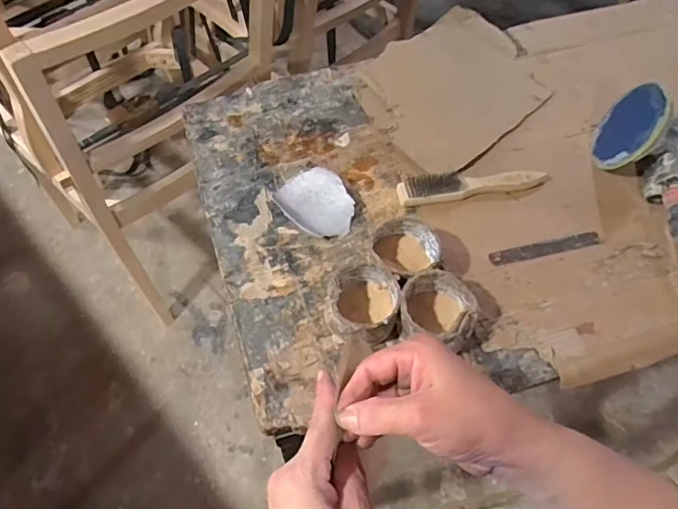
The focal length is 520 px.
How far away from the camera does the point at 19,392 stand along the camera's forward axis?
137.0 cm

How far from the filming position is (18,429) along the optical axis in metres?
1.312

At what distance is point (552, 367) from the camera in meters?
0.571

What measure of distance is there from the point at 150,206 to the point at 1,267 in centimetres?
75.6

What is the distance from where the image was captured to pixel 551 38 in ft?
2.974

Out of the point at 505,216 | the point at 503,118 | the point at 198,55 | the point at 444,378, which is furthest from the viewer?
the point at 198,55

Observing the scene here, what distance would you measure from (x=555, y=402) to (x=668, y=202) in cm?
85.3

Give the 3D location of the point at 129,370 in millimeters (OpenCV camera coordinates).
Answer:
(-573, 318, 1387)

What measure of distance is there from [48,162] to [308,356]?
2.270 ft

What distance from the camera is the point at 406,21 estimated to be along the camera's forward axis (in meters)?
1.646

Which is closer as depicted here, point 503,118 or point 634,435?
point 503,118

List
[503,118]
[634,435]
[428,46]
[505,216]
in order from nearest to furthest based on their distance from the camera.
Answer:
[505,216] → [503,118] → [428,46] → [634,435]

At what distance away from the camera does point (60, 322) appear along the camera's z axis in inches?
58.87

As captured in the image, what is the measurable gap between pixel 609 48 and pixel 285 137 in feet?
1.972

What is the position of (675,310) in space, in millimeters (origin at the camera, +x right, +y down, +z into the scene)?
(384, 63, 611)

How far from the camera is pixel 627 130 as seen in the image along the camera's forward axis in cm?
69.6

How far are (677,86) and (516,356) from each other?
1.996ft

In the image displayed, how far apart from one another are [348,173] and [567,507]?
0.520 m

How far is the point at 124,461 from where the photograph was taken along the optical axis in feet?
4.129

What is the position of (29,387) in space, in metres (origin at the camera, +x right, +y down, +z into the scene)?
(-0.850, 0.365, 1.380)

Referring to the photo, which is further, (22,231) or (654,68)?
(22,231)

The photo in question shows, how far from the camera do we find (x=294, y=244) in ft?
2.171

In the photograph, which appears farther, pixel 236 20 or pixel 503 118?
pixel 236 20
